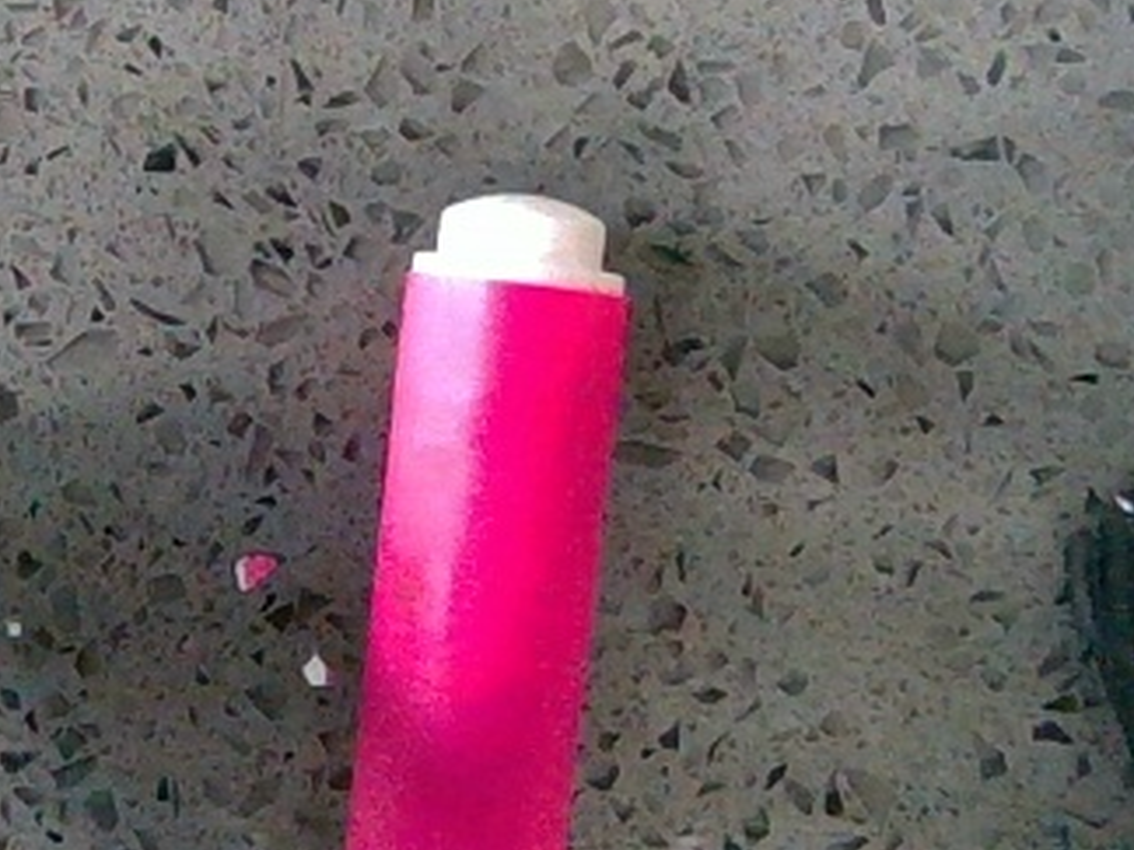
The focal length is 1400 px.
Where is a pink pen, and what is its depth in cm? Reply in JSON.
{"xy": [481, 662], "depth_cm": 8.9}
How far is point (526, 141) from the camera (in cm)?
10.4
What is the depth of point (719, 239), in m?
0.103
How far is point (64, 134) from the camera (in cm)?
10.6
